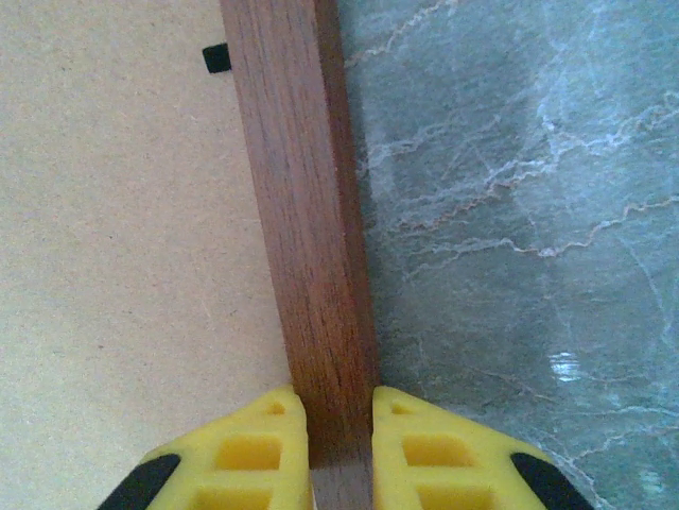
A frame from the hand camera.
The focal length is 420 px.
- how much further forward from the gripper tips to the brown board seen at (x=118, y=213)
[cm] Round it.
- 2 centimetres forward.
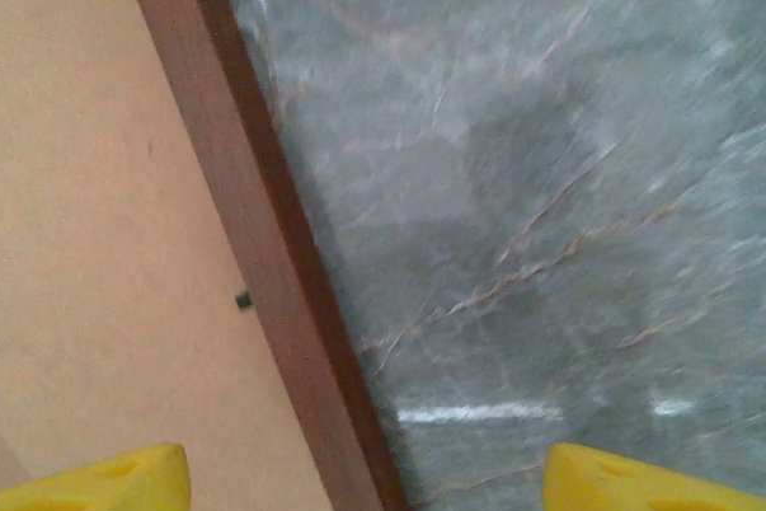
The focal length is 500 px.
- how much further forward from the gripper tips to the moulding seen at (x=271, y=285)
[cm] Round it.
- 4 centimetres forward.
